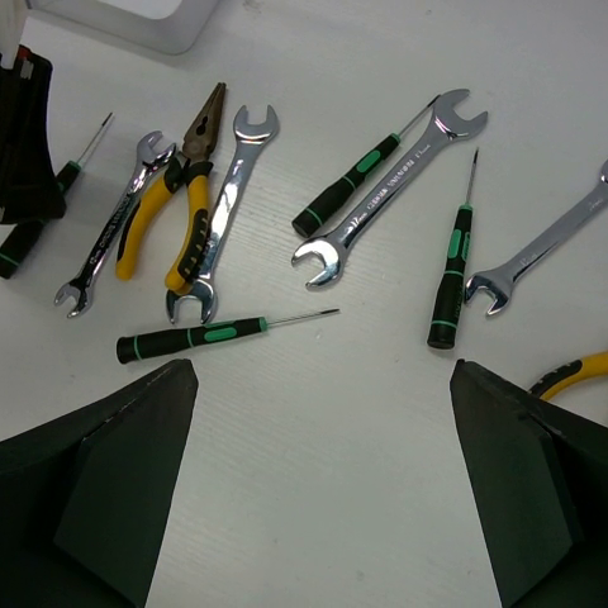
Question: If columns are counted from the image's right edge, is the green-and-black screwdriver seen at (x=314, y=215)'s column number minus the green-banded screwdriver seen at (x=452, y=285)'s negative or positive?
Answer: Positive

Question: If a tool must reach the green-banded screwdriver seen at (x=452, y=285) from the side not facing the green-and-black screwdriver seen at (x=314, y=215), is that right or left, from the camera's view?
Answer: Right

